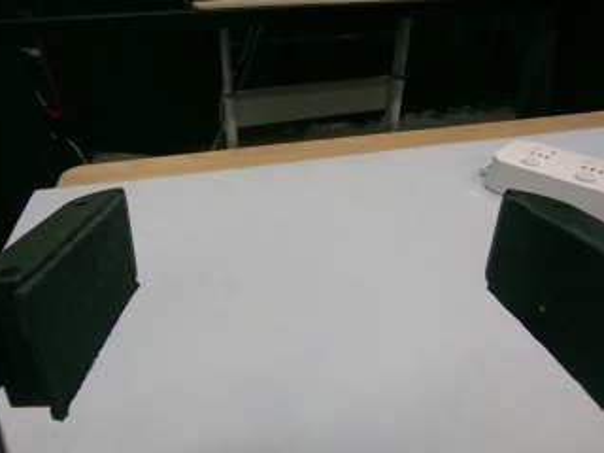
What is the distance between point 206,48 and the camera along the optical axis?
74.40 inches

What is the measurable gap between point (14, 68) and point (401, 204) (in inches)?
52.22

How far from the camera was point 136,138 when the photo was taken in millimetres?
1971

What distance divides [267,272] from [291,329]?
58 millimetres

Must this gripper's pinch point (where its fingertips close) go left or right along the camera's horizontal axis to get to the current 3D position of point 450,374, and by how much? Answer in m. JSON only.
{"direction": "right", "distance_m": 0.075}

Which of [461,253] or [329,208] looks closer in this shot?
[461,253]

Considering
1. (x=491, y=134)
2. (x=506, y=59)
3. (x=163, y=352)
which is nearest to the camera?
(x=163, y=352)

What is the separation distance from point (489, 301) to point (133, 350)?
0.225m

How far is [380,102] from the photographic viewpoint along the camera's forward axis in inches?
81.76

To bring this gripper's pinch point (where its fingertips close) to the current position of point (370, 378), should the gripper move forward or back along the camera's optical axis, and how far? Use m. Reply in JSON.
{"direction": "forward", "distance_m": 0.108}

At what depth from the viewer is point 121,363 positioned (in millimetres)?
225

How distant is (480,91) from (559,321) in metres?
3.071

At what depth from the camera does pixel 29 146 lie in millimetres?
1298

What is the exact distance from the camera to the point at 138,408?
0.201 metres

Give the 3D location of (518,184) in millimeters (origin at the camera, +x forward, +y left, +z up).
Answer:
(376, -193, 38)

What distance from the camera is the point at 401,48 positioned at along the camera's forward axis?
1.838 metres

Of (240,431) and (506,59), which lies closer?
(240,431)

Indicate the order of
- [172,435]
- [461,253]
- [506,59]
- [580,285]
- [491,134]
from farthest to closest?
[506,59] → [491,134] → [461,253] → [172,435] → [580,285]

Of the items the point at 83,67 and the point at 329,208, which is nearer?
the point at 329,208

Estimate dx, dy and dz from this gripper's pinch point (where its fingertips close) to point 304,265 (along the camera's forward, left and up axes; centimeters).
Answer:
(19.0, 0.2, -2.6)

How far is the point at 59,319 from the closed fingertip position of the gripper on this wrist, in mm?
65

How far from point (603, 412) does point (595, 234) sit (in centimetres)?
18.0

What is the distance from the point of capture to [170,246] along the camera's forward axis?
1.050ft

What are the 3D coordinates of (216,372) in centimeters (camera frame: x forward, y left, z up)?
(22.1, 4.7, -8.0)

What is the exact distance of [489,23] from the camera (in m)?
2.561

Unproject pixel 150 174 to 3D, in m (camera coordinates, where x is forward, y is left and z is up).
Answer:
(0.471, 0.178, 0.061)

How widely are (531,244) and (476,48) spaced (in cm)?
295.5
